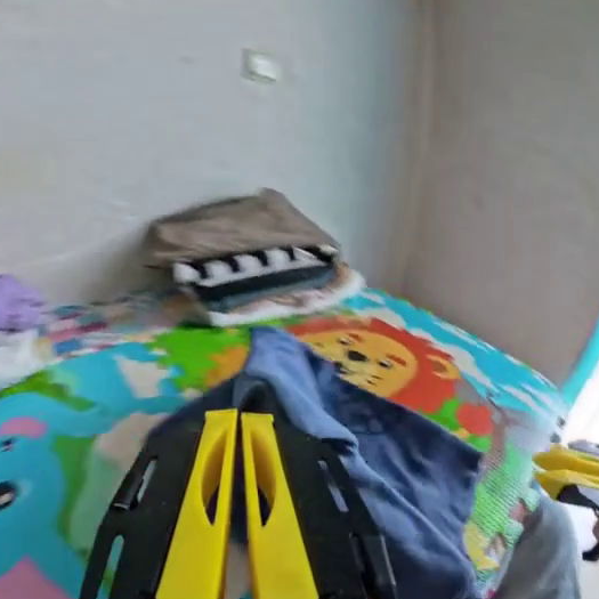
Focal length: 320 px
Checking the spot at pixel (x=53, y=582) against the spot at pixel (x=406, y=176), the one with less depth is the spot at pixel (x=53, y=582).
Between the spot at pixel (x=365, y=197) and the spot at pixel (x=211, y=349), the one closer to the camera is the spot at pixel (x=211, y=349).
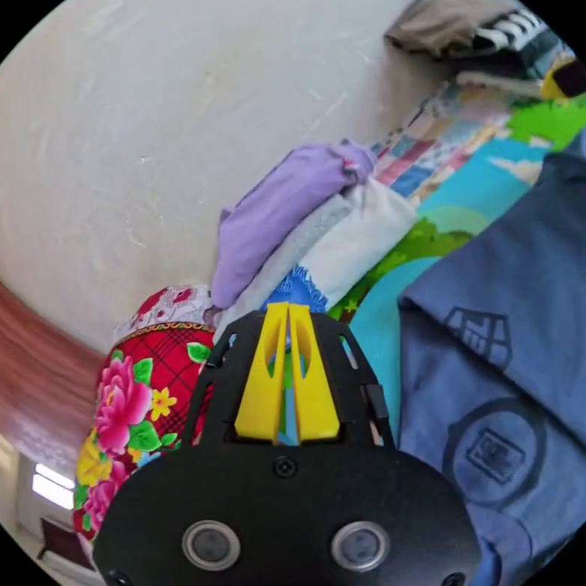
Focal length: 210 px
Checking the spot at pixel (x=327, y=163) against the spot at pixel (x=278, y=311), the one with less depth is the spot at pixel (x=278, y=311).
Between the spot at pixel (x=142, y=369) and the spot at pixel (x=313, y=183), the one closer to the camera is the spot at pixel (x=313, y=183).
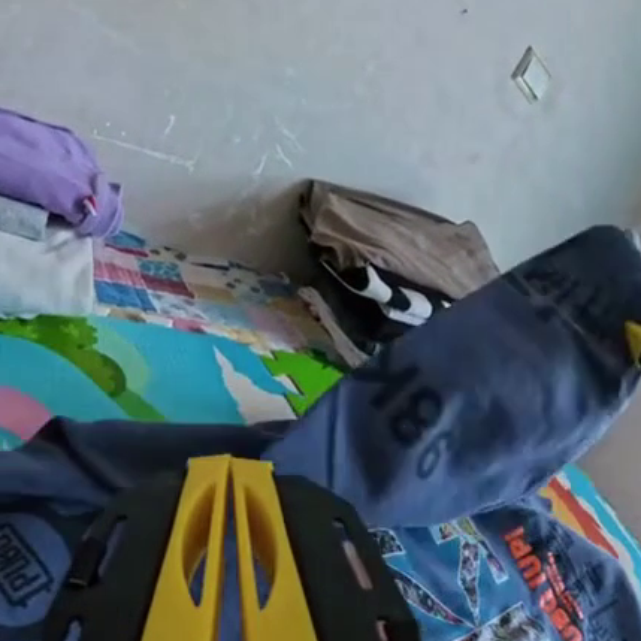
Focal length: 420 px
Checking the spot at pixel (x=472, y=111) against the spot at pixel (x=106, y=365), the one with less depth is the spot at pixel (x=106, y=365).
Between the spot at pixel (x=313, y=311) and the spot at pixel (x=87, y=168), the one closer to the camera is the spot at pixel (x=87, y=168).
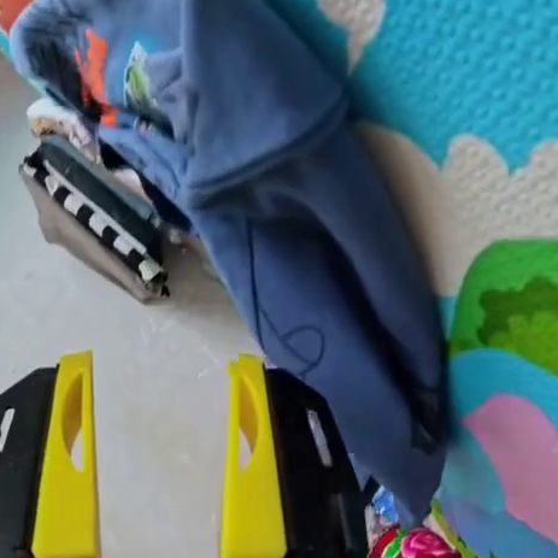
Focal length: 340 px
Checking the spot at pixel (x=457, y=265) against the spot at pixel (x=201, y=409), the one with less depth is the spot at pixel (x=457, y=265).
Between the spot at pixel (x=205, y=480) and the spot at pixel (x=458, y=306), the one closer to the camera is the spot at pixel (x=458, y=306).
